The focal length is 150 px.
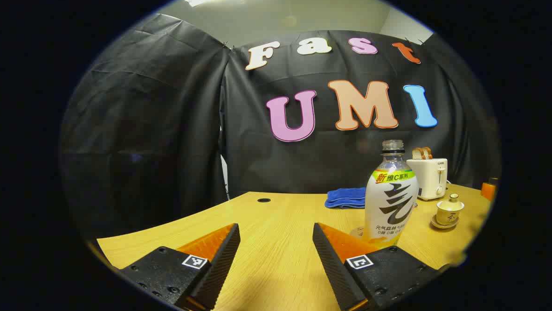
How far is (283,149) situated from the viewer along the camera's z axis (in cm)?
85.8

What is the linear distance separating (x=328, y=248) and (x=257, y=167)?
797 mm

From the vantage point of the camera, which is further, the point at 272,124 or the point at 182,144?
the point at 272,124

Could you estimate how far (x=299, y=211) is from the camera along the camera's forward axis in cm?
45.4

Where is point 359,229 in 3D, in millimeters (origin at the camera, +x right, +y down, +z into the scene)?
(187, 188, 257)

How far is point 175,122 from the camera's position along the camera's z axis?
2.158 ft

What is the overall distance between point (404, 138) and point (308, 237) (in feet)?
2.56

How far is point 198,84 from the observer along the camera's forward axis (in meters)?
0.79

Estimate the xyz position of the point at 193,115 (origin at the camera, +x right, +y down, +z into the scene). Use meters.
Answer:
(-0.489, -0.275, 0.765)

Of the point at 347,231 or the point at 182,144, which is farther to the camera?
the point at 182,144

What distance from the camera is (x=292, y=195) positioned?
0.70 metres

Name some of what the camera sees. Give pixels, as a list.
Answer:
- cream teacup (449, 211)
- water bottle (391, 194)

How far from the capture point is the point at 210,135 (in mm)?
853

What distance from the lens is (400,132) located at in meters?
0.60

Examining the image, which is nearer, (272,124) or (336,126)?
(336,126)

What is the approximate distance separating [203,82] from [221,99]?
20.4cm

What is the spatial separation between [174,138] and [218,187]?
41.6 cm

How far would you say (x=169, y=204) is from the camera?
23.09 inches
